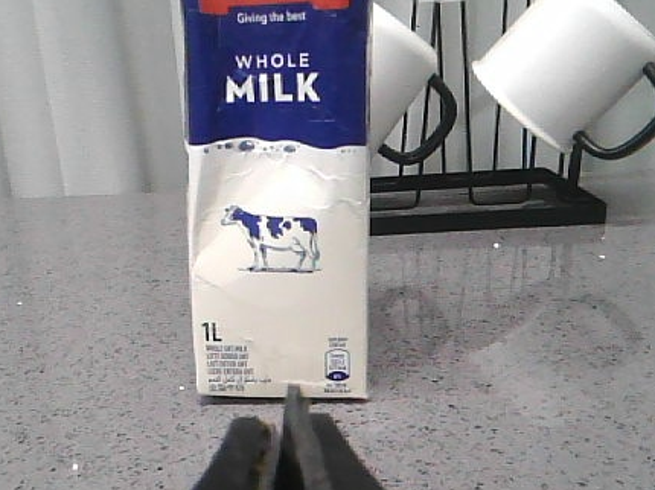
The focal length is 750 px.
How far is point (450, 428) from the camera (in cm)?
30.0
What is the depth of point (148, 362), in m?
0.370
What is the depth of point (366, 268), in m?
0.298
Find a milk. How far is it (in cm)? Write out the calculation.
Position in the image: (279, 192)
Edges: (189, 181), (367, 181)
Size in pixels = 367 - 189 = 178 px
True size ~ 6.9 cm
Distance from the camera = focal length * true size / size in pixels = 750 * 6.9 / 178 = 29.1 cm
